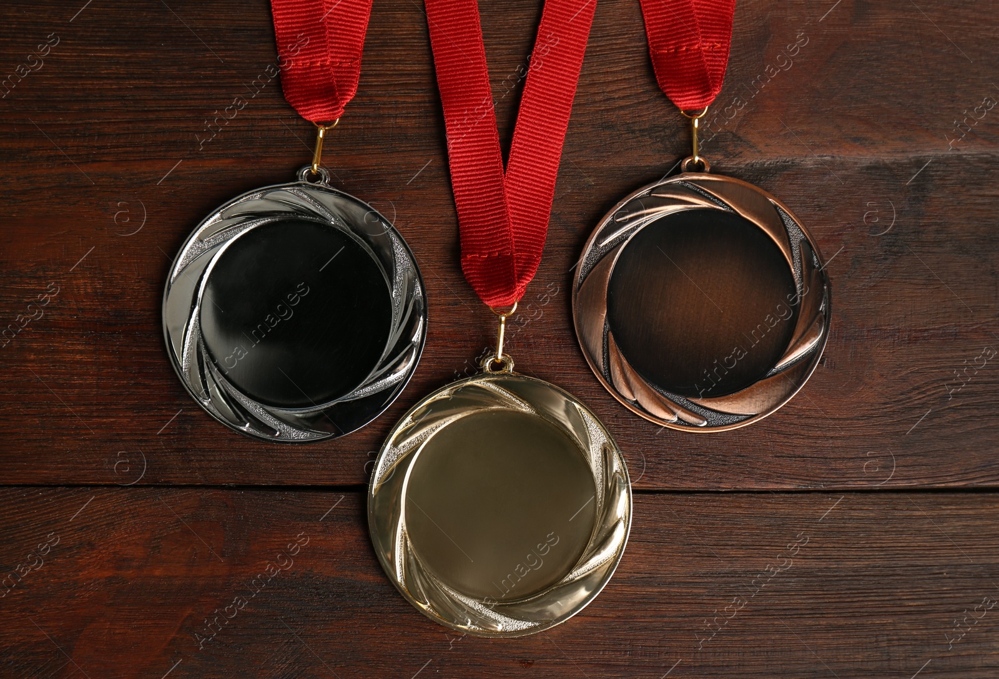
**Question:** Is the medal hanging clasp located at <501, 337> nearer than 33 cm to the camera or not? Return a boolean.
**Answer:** true

